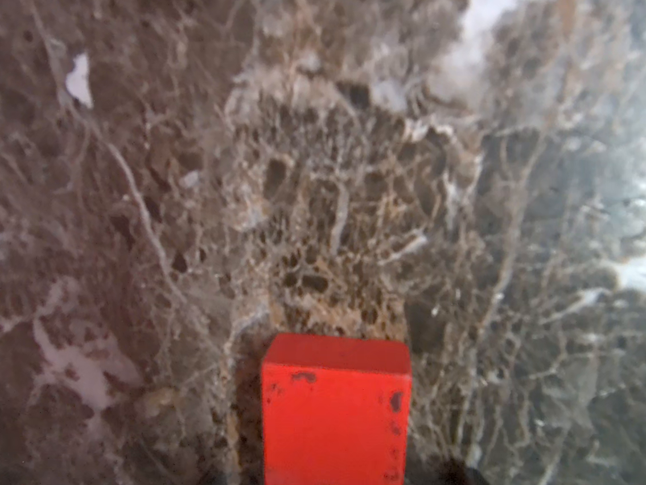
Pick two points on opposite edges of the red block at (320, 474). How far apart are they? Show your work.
Actual size ~ 2.9 cm
Opposite edges: (263, 470), (403, 481)
Size in pixels = sqrt((403 - 263)**2 + (481 - 470)**2) = 140 px
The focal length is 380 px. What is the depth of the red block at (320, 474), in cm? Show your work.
Depth = focal length * actual size / size in pixels = 380 * 2.9 / 140 = 7.9 cm
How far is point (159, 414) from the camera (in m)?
0.099
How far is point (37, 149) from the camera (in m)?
0.084
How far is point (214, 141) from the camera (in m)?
0.079
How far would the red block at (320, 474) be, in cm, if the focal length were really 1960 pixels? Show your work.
Depth = focal length * actual size / size in pixels = 1960 * 2.9 / 140 = 40.6 cm
